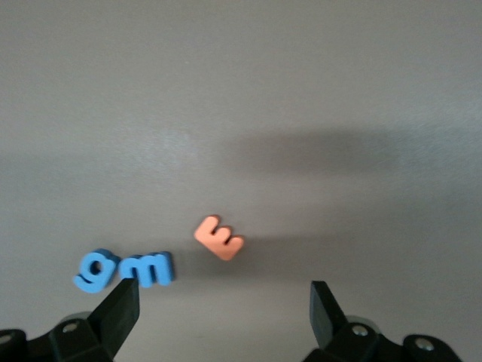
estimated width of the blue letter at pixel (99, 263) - 26 millimetres
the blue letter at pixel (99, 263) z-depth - 222 millimetres
